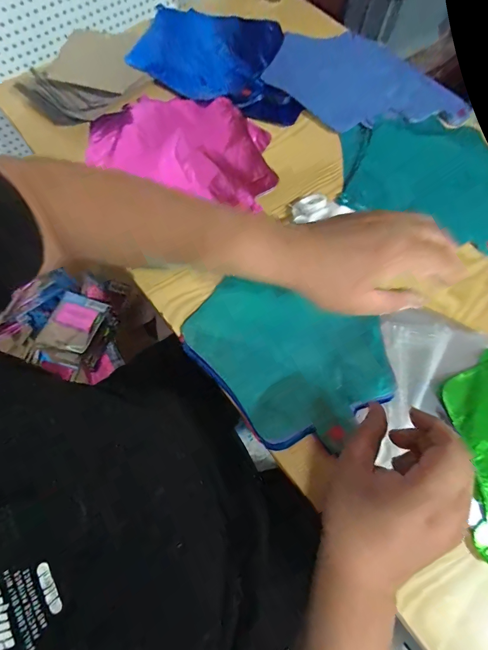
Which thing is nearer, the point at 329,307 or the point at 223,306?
the point at 329,307

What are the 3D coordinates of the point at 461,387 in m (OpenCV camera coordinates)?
(0.244, 0.071, 0.348)

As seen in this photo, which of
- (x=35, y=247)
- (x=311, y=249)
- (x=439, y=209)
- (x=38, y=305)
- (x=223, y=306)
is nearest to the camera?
(x=311, y=249)

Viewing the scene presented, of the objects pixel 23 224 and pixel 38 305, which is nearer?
pixel 23 224

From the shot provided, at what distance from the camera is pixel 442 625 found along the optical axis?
281mm

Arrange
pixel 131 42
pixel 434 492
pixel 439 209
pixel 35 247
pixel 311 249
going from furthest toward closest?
pixel 131 42 > pixel 439 209 > pixel 35 247 > pixel 311 249 > pixel 434 492

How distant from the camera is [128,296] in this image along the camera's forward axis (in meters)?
0.86

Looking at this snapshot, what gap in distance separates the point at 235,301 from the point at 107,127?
0.36 m

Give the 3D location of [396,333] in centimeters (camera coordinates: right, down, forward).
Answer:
(18.2, 1.0, 37.1)

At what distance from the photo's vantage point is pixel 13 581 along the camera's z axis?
167 millimetres

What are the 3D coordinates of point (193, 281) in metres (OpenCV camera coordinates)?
(-0.064, -0.055, 0.392)

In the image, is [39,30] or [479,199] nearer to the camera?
[479,199]

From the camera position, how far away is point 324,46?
572 millimetres

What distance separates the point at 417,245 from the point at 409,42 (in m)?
0.74

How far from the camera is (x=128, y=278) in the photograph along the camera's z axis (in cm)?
84.2

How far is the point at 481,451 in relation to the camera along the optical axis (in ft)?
1.06

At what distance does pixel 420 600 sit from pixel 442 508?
15.5cm

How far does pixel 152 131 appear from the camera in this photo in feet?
1.56

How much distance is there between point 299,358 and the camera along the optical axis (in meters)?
0.38

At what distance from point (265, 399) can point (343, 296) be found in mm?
160

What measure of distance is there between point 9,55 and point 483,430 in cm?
96.5

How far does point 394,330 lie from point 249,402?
7.64 inches

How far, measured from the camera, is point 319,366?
373 millimetres
